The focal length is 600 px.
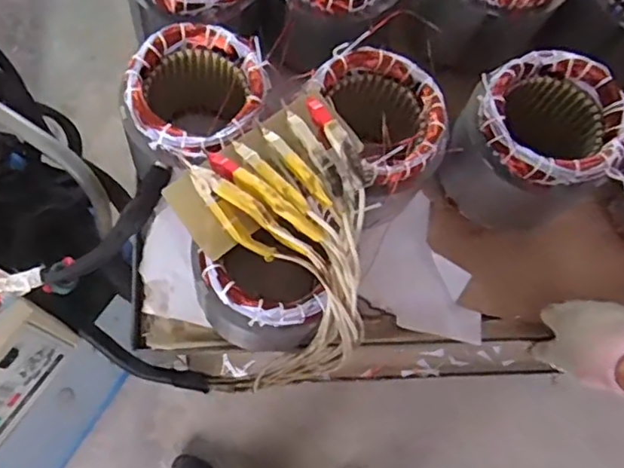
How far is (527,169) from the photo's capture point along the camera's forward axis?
2.020ft

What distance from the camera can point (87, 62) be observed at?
6.030ft

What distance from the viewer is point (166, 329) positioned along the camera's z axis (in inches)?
26.20

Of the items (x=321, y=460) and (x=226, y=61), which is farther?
(x=321, y=460)

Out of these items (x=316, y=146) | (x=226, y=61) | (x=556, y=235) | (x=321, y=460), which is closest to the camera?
(x=316, y=146)

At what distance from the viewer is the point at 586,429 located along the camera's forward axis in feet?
5.076

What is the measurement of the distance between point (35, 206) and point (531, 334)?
666mm

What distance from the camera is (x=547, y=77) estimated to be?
2.211 ft

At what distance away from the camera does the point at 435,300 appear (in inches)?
28.11

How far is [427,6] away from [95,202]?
0.478 meters

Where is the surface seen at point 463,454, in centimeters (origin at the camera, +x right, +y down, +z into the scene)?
(38.6, 57.9, 162.3)

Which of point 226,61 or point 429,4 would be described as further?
point 429,4

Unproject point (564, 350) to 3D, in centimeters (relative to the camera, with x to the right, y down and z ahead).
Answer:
(25.8, 12.2, 66.2)

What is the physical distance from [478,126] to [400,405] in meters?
1.186

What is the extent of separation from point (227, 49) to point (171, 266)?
25.1cm

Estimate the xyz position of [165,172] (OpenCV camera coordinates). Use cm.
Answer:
(-14.7, -6.1, 58.1)

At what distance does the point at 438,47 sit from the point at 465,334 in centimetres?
37.0

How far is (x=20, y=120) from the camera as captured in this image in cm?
69.2

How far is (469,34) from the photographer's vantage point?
752 millimetres

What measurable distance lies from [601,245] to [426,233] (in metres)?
0.215

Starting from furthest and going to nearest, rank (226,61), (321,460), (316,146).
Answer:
1. (321,460)
2. (226,61)
3. (316,146)

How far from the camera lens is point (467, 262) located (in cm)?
73.7

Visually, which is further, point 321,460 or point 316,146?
point 321,460
